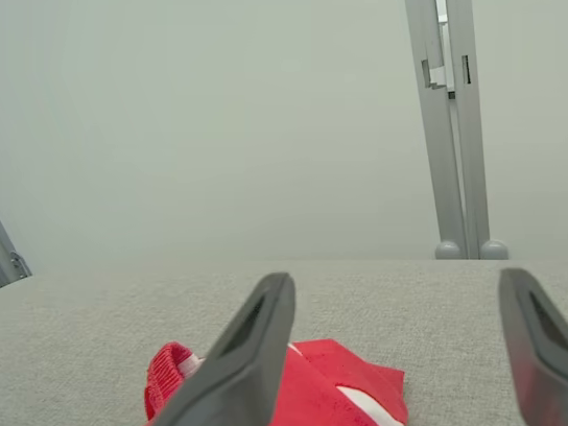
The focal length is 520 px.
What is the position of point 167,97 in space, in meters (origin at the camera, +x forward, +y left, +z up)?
(0.884, 0.181, 0.184)

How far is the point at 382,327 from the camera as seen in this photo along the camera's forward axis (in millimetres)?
360

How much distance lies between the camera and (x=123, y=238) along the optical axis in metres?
1.082

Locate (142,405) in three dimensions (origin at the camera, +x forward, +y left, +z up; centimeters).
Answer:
(35.3, 9.2, -12.7)

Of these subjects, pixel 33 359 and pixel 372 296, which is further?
pixel 33 359

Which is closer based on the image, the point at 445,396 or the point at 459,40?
the point at 445,396

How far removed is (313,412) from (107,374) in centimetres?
23.0

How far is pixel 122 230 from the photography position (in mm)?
1076

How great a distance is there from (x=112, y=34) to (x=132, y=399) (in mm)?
680

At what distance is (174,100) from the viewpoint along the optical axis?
0.880 m

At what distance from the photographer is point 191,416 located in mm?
76

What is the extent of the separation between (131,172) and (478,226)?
24.56 inches

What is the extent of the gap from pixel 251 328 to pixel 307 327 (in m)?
0.299

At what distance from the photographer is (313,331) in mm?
377

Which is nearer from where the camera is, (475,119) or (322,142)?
(475,119)

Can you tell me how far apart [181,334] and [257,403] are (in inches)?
14.06

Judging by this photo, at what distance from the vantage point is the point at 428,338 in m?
0.333

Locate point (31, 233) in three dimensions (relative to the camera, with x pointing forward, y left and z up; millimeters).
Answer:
(1215, 534, -47)

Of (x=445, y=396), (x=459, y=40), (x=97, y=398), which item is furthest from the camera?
(x=459, y=40)

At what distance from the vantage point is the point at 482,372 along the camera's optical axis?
0.947 feet

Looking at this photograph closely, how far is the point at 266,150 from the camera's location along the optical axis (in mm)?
834

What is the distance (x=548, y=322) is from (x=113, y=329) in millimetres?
439

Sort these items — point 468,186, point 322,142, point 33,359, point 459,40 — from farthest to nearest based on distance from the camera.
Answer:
point 322,142 > point 468,186 > point 459,40 > point 33,359
